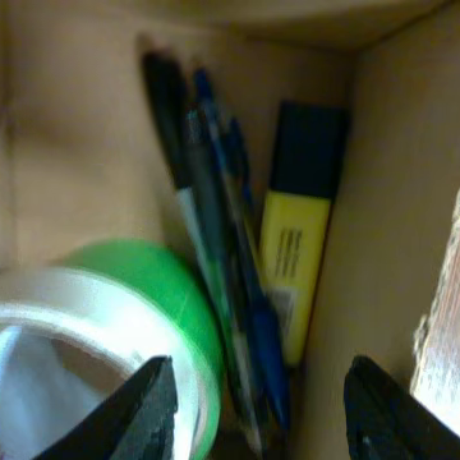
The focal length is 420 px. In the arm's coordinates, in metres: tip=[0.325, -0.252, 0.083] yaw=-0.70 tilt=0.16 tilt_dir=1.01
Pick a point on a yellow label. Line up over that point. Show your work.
Yellow label: pixel (294, 222)
Where the gripper would land: (270, 255)
Error right in the picture ~ 0.009 m
Error up in the picture ~ 0.014 m
Picture right, in the arm's axes = (cos(yaw), sin(yaw)) = (cos(-0.70), sin(-0.70)) = (0.765, -0.644)
Picture up, in the arm's axes = (-sin(yaw), cos(yaw)) = (0.644, 0.765)
Move = error right * picture right + error up * picture up = 0.009 * (0.765, -0.644) + 0.014 * (0.644, 0.765) = (0.016, 0.005) m
Target = tip + move = (0.325, -0.252) + (0.016, 0.005) = (0.341, -0.247) m
Length of the move = sqrt(0.016**2 + 0.005**2) = 0.017 m
Lined up to begin with (within 0.02 m)? 0.017 < 0.02, so yes
